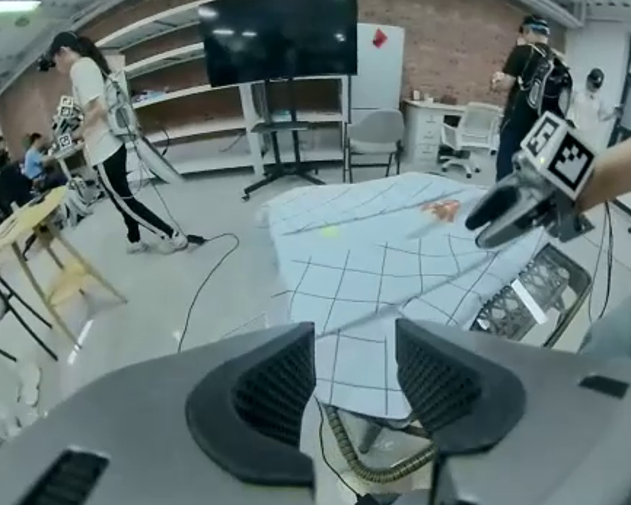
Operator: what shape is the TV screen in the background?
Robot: A wide rectangle
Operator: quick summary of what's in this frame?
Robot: A gripper's view of a room with a table covered in a white grid-patterned cloth, another gripper reaching in from the right, and several people and a large TV screen in the background.
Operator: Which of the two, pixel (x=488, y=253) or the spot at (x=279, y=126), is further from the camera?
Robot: The spot at (x=279, y=126)
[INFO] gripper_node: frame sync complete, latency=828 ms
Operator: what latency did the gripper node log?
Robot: The logged latency was 828 ms.
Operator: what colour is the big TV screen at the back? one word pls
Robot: Black
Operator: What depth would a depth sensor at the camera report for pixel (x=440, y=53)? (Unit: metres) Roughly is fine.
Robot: Around 1.8 m
